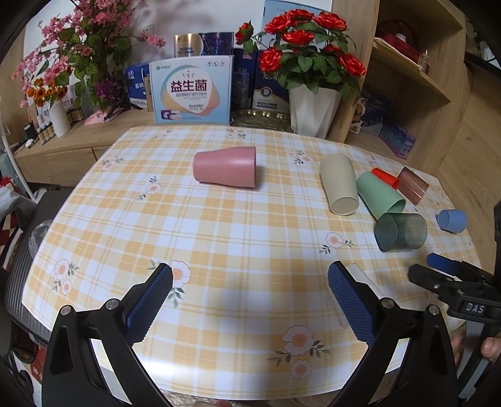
1. is the pink cup farther from the camera than the printed box at column 193, row 91 or closer? one word please
Closer
2. Is the pink cup narrow enough for a 1.1 in grip?
Nope
3. The pink cup is the goal: which vertical direction on screen gets the printed box at column 193, row 91 there?
Down
